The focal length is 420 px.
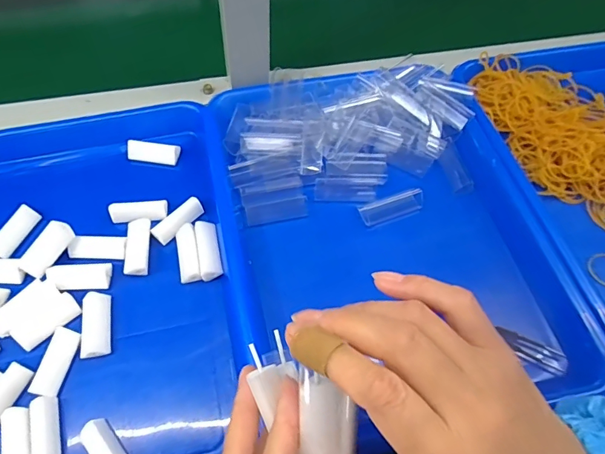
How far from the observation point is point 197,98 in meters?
0.44

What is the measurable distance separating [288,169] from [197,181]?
0.08 metres

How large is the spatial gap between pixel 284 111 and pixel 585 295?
28.6 centimetres

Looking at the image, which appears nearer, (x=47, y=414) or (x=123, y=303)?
(x=47, y=414)

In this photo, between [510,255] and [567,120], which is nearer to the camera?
[510,255]

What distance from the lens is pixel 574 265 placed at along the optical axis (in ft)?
1.11

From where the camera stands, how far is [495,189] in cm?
37.5

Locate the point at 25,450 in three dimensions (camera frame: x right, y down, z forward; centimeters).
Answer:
(-17.9, 14.5, 26.2)

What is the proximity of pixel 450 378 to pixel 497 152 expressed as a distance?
26.5 centimetres

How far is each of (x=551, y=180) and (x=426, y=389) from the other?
29.6cm

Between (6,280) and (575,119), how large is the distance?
516 mm

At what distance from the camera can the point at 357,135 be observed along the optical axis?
0.40m

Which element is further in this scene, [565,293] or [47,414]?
[565,293]

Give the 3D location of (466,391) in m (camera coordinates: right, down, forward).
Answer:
(0.068, 0.068, 0.182)

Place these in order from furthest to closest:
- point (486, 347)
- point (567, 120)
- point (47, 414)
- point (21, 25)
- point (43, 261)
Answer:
point (21, 25), point (567, 120), point (43, 261), point (47, 414), point (486, 347)

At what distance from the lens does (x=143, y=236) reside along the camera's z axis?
1.125ft

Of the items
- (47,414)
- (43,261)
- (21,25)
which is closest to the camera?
(47,414)

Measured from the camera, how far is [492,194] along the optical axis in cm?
37.7

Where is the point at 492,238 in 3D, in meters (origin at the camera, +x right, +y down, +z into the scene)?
(0.159, 0.010, 0.371)

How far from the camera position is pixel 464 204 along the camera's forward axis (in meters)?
0.38

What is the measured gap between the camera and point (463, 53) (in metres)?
0.46

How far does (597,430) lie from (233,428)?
0.584 feet

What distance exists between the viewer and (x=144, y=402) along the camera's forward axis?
293 mm
